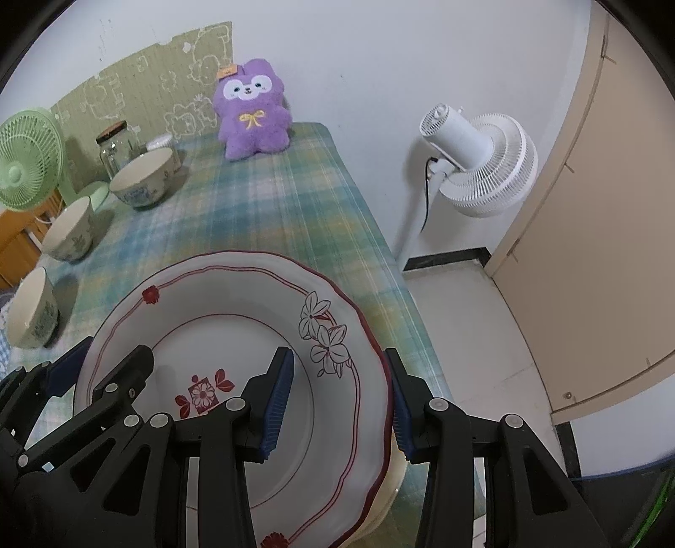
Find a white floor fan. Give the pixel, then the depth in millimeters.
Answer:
(477, 162), 463 millimeters

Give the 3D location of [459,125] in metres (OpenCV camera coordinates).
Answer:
(0.248, -0.328, 0.404)

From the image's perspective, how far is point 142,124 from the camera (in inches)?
14.66

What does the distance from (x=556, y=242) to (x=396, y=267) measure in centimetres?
93.2

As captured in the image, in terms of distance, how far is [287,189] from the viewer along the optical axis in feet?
1.151

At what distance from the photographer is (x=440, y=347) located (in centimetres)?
98.5

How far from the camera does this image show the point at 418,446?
0.205 feet

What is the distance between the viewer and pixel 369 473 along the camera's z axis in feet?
0.237

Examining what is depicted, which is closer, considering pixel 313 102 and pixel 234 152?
pixel 234 152

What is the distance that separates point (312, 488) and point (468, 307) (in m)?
1.185

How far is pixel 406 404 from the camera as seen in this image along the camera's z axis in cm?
7.7

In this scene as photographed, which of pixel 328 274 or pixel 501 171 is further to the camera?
pixel 501 171

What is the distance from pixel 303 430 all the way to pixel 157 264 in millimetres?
286

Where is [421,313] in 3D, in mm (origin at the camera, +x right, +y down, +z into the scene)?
(363, 107, 1065)

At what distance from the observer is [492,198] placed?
442 mm

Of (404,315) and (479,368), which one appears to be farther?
(479,368)

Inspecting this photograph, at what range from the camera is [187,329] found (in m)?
0.134

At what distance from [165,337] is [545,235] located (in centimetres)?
117.7

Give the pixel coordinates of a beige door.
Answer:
[591,236]
